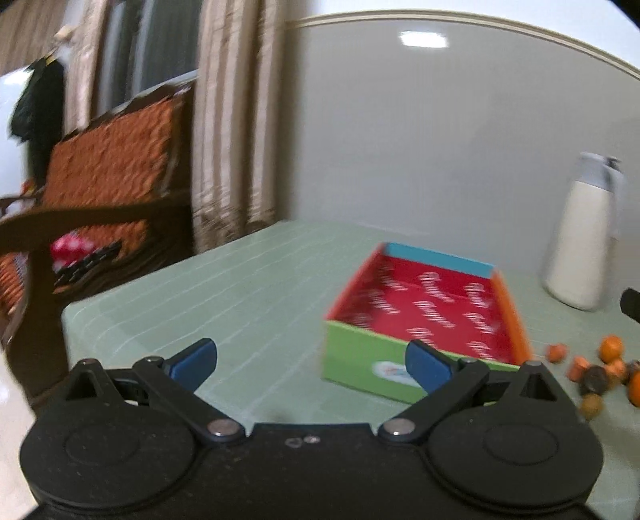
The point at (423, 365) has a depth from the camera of 4.7 in.
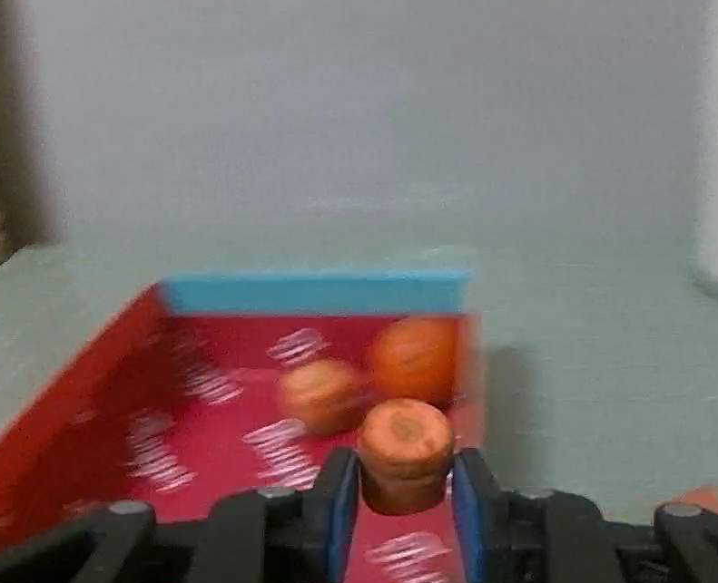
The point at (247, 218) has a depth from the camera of 23.5 in.
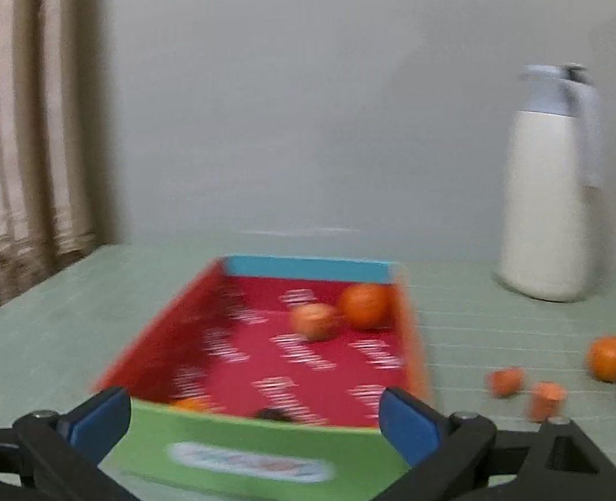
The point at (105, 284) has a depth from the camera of 19.4 in.
